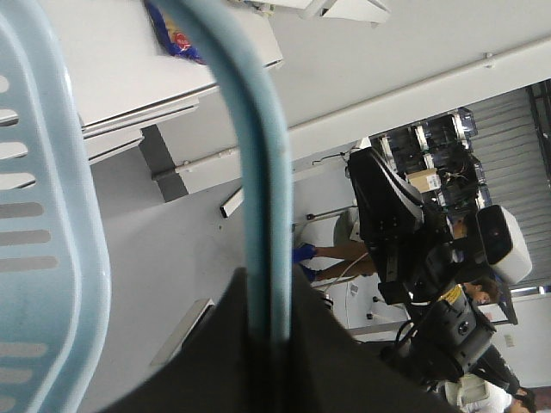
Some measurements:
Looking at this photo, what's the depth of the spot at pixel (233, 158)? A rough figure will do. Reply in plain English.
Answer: Its depth is about 1.47 metres.
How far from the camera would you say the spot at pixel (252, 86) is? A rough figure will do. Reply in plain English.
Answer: Depth: 0.08 metres.
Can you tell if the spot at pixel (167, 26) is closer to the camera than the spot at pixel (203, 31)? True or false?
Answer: False
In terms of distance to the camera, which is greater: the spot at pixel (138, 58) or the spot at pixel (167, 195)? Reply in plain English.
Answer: The spot at pixel (167, 195), I'd say.
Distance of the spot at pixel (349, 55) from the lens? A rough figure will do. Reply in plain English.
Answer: Looks like 1.20 metres.
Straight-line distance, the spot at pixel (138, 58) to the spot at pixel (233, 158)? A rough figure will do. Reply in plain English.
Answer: roughly 0.88 metres
